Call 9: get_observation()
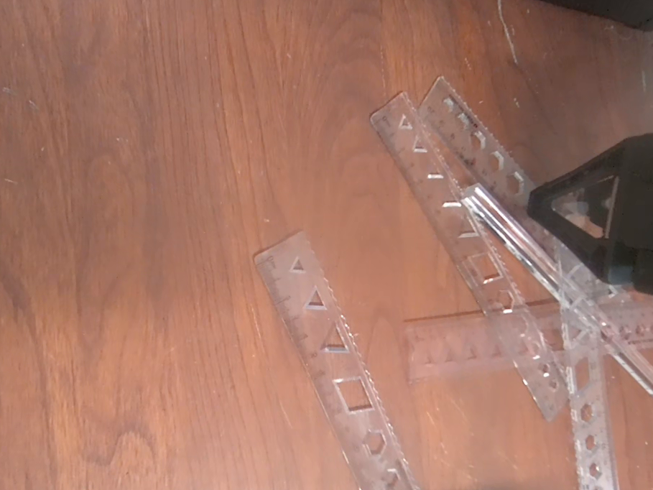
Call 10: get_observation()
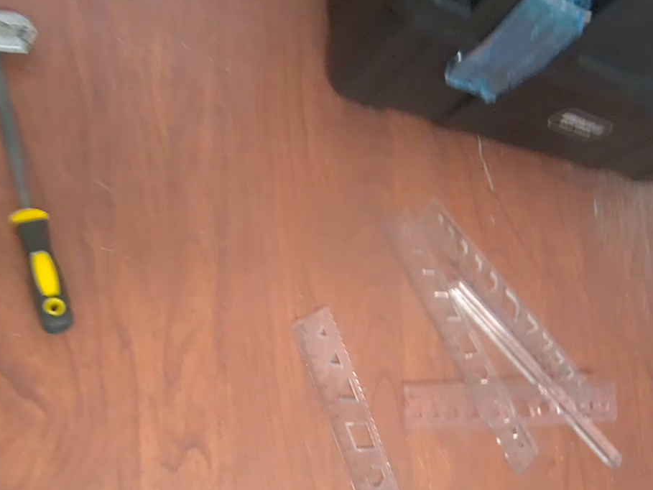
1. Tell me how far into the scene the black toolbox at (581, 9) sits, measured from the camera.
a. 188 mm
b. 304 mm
b. 304 mm
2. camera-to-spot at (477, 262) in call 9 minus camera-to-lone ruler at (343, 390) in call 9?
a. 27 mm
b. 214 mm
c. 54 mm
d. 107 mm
c. 54 mm
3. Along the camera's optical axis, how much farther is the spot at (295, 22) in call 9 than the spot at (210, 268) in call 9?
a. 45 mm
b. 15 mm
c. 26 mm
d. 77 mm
a. 45 mm
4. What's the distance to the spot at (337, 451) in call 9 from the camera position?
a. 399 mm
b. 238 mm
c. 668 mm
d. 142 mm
b. 238 mm
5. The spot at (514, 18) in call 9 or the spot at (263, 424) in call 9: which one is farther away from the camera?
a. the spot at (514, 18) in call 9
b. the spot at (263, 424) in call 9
a. the spot at (514, 18) in call 9
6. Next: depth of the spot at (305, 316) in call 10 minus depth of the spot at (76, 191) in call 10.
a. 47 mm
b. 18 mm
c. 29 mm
a. 47 mm
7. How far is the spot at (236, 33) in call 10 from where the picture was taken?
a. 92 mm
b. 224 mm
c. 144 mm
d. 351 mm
d. 351 mm
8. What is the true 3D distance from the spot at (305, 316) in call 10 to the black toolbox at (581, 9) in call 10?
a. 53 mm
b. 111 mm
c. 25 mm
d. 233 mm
d. 233 mm
